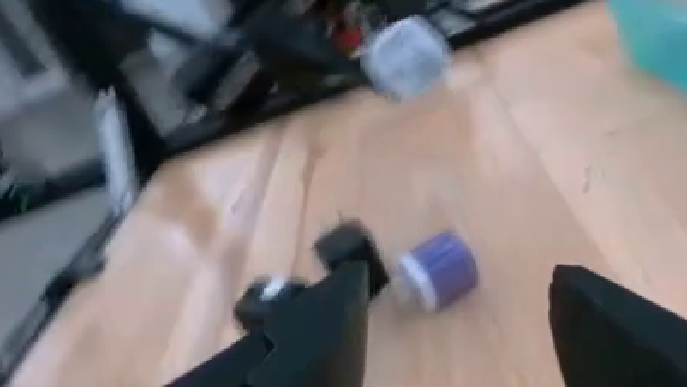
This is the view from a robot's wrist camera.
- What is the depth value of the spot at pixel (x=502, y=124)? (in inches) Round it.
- about 18 in
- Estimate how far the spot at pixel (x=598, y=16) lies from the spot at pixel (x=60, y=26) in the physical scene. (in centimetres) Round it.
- about 59 cm
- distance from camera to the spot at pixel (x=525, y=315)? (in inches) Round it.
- about 11 in
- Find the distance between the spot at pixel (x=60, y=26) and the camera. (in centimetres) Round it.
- about 65 cm
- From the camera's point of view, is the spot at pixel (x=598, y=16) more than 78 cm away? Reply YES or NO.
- NO
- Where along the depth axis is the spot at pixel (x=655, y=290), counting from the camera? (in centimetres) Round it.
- about 25 cm
